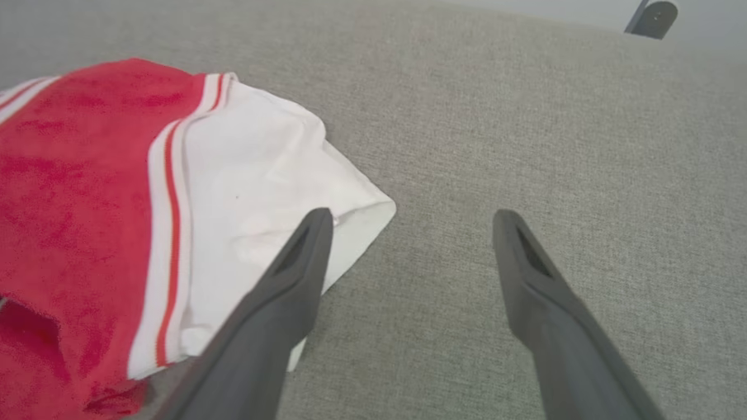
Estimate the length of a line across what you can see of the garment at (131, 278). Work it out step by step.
Physical size ≈ 17.3 cm
Endpoints: (127, 411), (139, 60)
Size in the image = √((139 - 127)² + (411 - 60)²) = 351 px
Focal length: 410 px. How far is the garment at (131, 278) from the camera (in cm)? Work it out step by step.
Depth = focal length × physical size / size in the image = 410 × 17.3 / 351 = 20.2 cm
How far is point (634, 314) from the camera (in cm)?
19.3
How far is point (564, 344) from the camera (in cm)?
7.1
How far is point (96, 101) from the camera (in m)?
0.21
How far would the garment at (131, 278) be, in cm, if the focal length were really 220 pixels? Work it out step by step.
Depth = focal length × physical size / size in the image = 220 × 17.3 / 351 = 10.8 cm
